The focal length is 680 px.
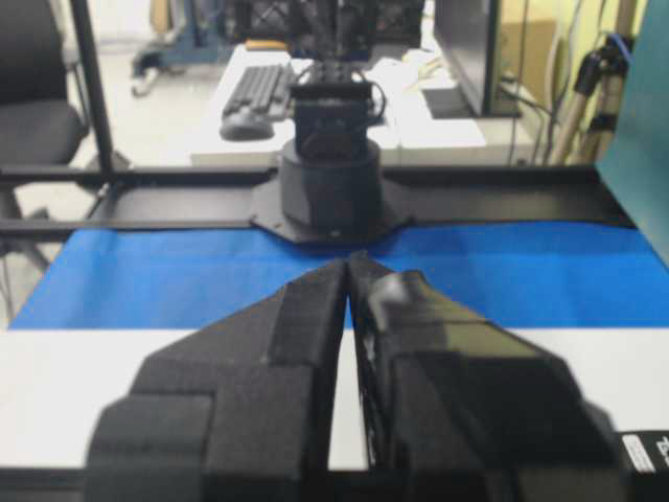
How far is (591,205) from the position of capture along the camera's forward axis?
881 millimetres

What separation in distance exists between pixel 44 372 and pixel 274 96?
954mm

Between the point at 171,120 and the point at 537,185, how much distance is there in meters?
2.423

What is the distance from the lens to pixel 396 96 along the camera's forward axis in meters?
1.386

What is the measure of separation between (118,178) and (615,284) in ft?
2.133

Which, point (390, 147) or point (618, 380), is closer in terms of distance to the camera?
point (618, 380)

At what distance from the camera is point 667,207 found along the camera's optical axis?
0.737 m

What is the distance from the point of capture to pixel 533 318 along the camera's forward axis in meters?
0.661

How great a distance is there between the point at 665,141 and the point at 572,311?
22.3cm

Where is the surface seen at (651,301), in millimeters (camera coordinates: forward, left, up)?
(687, -325, -41)

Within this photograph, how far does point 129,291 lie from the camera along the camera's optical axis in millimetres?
699

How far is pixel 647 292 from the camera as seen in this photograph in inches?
27.57

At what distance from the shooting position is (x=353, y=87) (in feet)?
2.250

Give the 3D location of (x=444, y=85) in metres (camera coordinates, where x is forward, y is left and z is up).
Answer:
(1.462, -0.246, 0.378)

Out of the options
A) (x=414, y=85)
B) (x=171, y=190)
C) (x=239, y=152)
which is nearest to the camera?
(x=171, y=190)

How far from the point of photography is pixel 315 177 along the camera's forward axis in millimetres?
750

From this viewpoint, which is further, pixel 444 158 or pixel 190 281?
pixel 444 158

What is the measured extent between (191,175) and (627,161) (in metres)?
0.567

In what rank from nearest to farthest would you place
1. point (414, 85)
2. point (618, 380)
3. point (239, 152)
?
1. point (618, 380)
2. point (239, 152)
3. point (414, 85)

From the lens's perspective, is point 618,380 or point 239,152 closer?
point 618,380

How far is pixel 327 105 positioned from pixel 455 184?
30.1cm

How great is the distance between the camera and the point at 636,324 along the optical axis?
0.653 metres

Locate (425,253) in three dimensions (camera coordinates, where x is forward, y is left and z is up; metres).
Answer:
(0.768, -0.108, 0.008)
